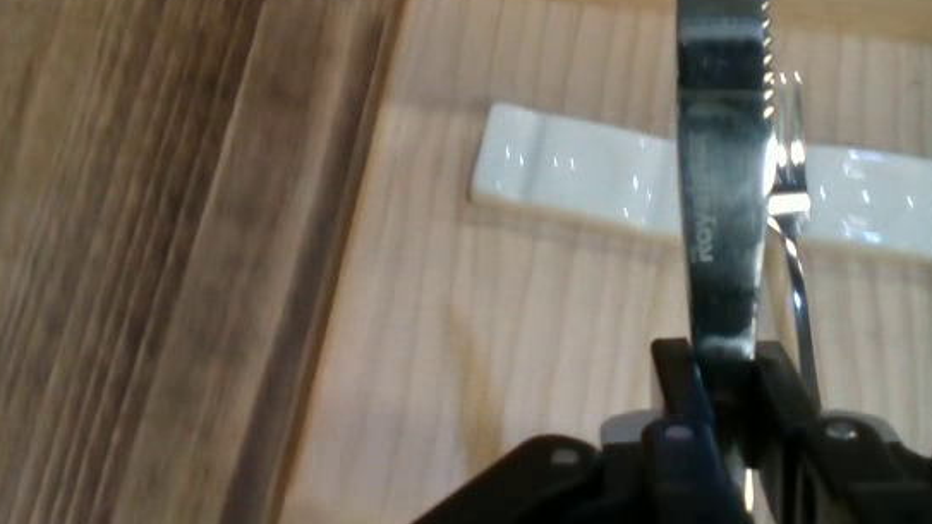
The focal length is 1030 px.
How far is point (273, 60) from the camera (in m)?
0.389
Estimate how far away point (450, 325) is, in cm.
46.2
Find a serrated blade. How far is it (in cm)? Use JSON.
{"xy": [725, 83], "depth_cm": 15.5}
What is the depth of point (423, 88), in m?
0.505
